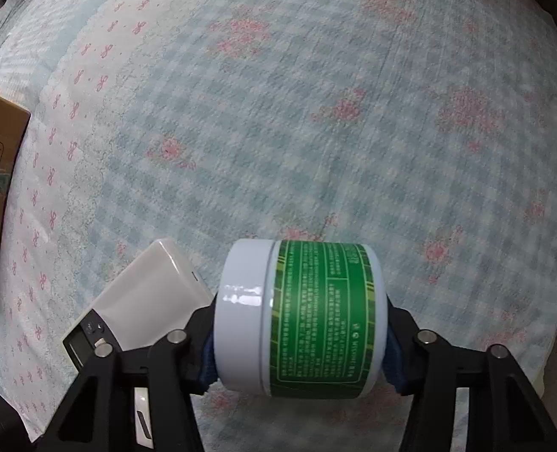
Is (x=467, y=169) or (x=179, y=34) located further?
(x=179, y=34)

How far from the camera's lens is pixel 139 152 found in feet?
0.499

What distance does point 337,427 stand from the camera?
0.420 ft

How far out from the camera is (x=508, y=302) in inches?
4.70

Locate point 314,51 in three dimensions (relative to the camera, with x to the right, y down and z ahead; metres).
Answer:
(0.022, -0.115, 0.143)

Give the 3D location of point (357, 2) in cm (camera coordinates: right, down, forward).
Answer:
(5.8, -17.6, 14.3)

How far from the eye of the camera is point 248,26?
0.490ft

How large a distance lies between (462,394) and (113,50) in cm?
39.5

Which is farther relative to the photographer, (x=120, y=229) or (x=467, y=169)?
(x=120, y=229)

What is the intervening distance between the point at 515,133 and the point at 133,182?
27.6 centimetres

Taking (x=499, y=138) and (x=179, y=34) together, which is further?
(x=179, y=34)

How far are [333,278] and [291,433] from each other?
0.420 feet

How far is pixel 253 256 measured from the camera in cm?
9.3

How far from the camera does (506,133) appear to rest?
127 millimetres

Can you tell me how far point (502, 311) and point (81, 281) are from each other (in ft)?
0.993

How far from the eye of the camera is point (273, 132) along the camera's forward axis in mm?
143

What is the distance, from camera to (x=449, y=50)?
13.3cm

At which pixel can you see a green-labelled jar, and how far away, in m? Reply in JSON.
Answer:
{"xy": [308, 317], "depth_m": 0.078}
